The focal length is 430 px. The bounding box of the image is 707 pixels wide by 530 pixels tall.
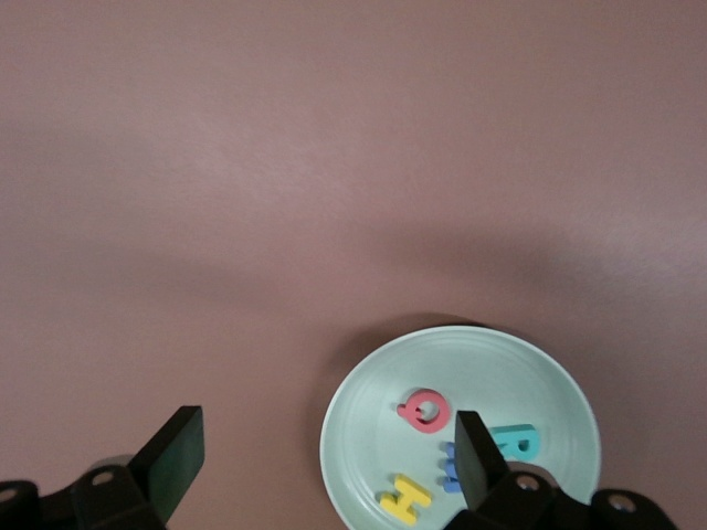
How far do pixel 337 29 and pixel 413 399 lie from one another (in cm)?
27.5

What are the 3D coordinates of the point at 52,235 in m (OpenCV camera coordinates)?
(-0.245, -0.027, 0.341)

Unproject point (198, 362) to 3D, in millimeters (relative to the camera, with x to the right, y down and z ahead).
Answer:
(-129, 75, 346)

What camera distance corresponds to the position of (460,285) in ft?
1.048

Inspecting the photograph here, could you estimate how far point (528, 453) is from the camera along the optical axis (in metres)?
0.321

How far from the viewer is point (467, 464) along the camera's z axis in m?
0.132

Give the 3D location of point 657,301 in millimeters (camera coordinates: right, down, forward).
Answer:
(219, 23, 309)

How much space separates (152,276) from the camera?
33.9cm

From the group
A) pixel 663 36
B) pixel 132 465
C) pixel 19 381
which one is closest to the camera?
pixel 132 465

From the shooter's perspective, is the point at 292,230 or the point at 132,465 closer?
the point at 132,465

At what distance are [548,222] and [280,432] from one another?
0.265 meters

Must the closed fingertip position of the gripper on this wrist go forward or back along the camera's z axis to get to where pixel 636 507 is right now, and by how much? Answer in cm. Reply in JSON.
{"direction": "back", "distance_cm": 7.1}

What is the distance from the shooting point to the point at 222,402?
349 mm

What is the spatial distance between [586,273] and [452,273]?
97mm

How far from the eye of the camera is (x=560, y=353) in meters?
0.321

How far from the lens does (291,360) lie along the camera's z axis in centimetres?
33.9

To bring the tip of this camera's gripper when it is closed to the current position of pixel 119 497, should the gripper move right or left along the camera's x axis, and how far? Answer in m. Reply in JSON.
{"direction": "left", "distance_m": 0.044}

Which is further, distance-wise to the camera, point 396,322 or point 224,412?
point 224,412

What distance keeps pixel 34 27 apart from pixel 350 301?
1.030 ft

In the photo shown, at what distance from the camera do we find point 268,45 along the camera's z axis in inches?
12.09

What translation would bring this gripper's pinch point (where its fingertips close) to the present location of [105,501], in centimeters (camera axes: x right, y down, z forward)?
(-4.6, -1.0, -6.9)

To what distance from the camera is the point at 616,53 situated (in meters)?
0.289

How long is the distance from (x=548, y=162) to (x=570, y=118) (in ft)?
0.108

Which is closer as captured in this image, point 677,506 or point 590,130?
point 590,130

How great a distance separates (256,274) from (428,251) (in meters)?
0.132

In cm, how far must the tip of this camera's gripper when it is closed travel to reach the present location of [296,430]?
19.9

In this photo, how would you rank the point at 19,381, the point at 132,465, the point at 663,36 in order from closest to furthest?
1. the point at 132,465
2. the point at 663,36
3. the point at 19,381
